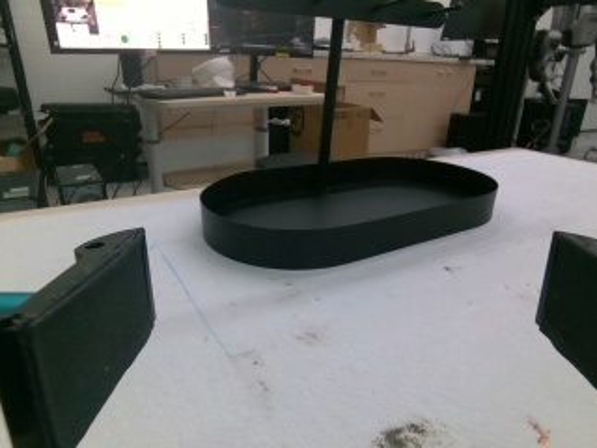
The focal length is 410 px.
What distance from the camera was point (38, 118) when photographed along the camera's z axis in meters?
2.563

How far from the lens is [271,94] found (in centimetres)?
171.5

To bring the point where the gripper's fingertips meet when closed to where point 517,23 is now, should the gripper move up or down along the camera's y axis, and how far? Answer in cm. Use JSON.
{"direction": "up", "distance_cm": 65.4}

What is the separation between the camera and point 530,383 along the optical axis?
0.608ft

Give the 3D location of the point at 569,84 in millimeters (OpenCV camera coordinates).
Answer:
(2126, -1090, 3114)

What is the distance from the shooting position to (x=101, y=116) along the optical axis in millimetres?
2477

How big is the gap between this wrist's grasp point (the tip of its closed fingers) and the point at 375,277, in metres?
0.170

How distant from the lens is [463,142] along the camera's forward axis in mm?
3185

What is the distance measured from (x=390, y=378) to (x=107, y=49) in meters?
1.657

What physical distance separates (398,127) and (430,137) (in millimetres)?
371

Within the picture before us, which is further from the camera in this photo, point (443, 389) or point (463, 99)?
point (463, 99)

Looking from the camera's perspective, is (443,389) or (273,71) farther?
(273,71)

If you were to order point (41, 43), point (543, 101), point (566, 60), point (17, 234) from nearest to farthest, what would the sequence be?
point (17, 234)
point (41, 43)
point (566, 60)
point (543, 101)

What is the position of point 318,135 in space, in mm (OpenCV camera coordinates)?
(118, -534, 2439)

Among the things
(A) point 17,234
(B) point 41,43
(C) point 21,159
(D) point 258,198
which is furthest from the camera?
(B) point 41,43

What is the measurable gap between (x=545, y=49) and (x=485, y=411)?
356.5 centimetres

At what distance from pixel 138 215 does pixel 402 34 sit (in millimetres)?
3232

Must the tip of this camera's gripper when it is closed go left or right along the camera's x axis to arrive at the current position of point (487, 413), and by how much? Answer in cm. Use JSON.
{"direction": "right", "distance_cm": 6.9}

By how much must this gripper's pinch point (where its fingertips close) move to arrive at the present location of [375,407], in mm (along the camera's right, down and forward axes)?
(22, 71, 58)

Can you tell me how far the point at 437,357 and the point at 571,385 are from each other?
0.198 ft

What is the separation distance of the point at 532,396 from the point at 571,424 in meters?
0.017

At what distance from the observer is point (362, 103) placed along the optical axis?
9.716ft

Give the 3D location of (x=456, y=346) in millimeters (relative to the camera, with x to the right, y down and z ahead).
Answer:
(82, 64, 210)

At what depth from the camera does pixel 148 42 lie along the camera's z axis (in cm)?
156.0

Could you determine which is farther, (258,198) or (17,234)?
(258,198)

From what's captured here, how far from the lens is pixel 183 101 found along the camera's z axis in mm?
1386

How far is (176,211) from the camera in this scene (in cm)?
38.2
